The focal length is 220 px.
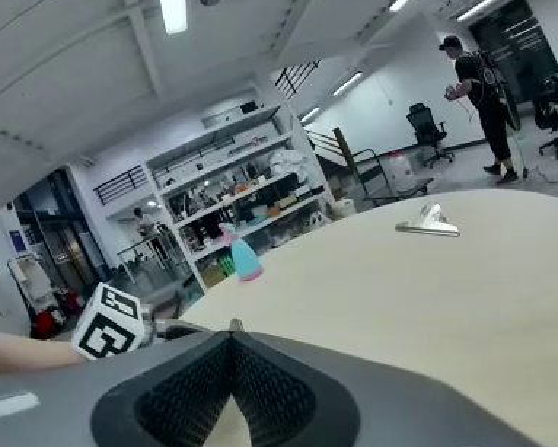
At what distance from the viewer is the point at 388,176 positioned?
3.379 meters

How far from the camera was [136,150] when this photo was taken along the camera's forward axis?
3.559 m

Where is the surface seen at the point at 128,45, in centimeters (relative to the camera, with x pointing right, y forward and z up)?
(-135.6, 143.3, 174.1)

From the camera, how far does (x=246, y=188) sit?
258.5cm

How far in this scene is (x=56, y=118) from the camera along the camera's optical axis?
1589mm

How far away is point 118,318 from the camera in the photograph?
0.588 feet

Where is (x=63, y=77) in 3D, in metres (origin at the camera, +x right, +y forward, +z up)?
(-1.977, 1.220, 1.425)

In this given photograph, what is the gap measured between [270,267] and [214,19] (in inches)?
100.36

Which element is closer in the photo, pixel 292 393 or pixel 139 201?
pixel 292 393

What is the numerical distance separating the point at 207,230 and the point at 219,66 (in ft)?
7.677

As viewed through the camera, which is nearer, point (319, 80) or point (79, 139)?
point (79, 139)

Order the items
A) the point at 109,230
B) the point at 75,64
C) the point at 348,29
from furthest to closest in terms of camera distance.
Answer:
the point at 109,230 > the point at 348,29 > the point at 75,64

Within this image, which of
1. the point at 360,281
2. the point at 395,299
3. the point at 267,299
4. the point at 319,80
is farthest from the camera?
the point at 319,80

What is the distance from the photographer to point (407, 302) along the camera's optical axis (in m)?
0.332

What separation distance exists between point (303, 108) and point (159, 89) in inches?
143.20

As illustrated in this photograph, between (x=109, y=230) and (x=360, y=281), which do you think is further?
(x=109, y=230)

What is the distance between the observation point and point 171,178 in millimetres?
2481

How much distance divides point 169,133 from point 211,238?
98.84 inches

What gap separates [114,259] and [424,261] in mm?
4953

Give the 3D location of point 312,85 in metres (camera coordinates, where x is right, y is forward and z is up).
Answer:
(0.870, 4.619, 3.146)

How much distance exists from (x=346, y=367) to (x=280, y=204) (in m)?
2.686

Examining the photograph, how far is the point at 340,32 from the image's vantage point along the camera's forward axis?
3009 mm

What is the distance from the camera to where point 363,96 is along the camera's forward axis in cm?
481.6
